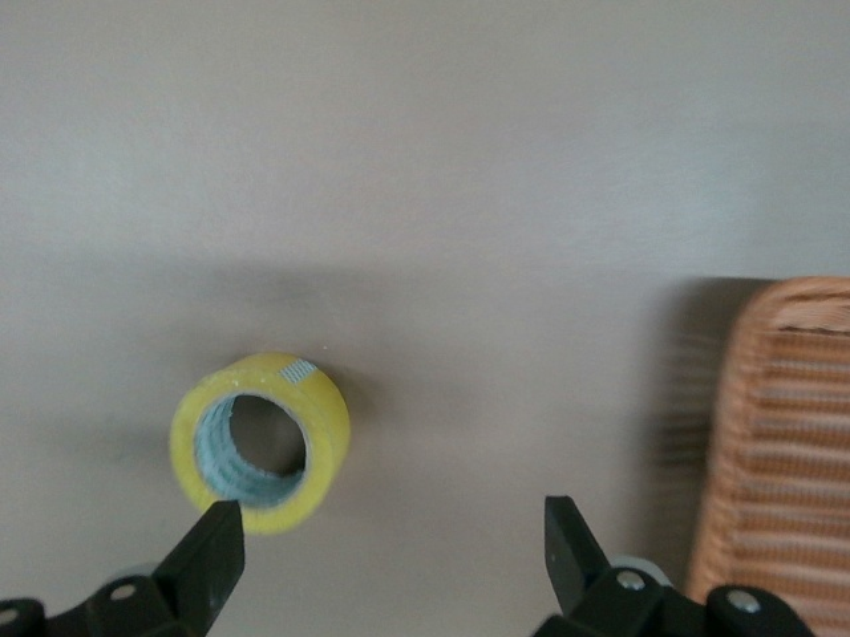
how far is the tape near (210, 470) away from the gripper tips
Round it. Around 8 in
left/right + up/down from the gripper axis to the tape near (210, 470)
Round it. Left by 5 in, down by 2 in
